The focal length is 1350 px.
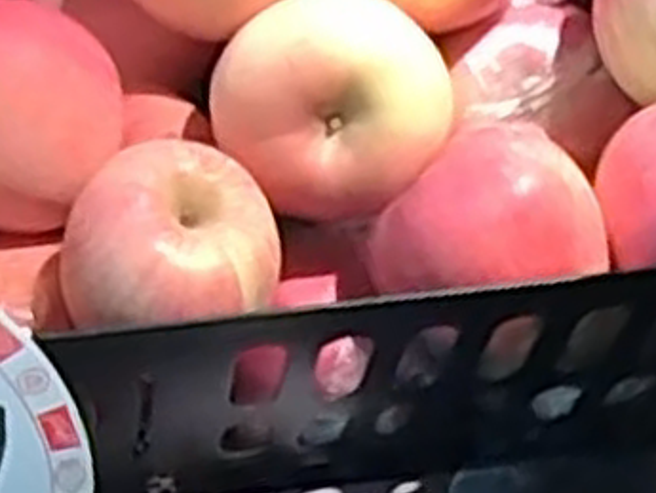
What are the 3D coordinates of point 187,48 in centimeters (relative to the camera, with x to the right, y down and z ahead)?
(-5.1, -7.2, 49.1)

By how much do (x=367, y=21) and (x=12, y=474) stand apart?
179 mm

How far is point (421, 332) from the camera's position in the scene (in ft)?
1.356

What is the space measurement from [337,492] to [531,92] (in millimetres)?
154

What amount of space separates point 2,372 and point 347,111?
0.139 metres

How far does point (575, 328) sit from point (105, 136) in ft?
0.514

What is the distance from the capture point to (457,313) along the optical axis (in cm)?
40.2

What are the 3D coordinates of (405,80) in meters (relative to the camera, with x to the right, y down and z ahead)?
(0.023, -0.051, 0.422)

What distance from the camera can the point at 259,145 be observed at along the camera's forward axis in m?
0.421

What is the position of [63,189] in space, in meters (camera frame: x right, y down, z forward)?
(-0.084, -0.018, 0.423)

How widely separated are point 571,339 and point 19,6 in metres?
0.205

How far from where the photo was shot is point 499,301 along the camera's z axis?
0.402m

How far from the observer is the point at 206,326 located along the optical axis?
38.1cm

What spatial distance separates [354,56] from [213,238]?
73mm

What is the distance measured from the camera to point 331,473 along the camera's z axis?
0.481m

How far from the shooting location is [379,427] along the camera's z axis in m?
0.465

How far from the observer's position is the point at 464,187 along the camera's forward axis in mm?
417

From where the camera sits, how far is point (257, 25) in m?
0.431
